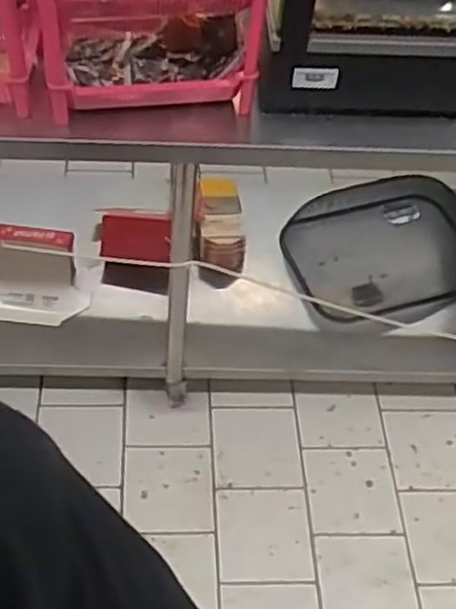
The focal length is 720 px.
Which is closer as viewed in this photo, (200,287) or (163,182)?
(200,287)

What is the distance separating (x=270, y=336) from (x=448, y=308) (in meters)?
0.42

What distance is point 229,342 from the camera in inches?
63.46

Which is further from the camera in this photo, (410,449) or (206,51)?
(410,449)

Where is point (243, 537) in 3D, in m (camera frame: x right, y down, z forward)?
(0.031, 0.491, 1.519)

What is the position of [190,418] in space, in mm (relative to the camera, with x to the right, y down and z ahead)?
(-89, 266, 1666)

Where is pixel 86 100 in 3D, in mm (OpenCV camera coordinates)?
(-201, -289, 1010)

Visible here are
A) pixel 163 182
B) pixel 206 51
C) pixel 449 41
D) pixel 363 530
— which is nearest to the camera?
pixel 449 41

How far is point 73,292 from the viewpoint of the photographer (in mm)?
1652

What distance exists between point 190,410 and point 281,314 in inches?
12.16

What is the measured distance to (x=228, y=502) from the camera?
1.56 meters

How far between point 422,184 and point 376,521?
815mm

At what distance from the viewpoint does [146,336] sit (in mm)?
1613

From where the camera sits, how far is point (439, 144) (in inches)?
42.88

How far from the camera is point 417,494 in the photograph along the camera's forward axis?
1.60m

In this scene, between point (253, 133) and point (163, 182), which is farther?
point (163, 182)

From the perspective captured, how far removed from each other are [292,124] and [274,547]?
2.946ft

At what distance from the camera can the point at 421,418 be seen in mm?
1713

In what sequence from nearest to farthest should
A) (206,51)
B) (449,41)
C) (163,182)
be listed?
(449,41) → (206,51) → (163,182)

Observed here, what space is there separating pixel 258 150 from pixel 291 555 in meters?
0.89

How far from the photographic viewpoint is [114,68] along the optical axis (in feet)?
3.44

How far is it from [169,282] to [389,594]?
80.7 cm

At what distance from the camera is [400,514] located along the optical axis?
5.142 feet
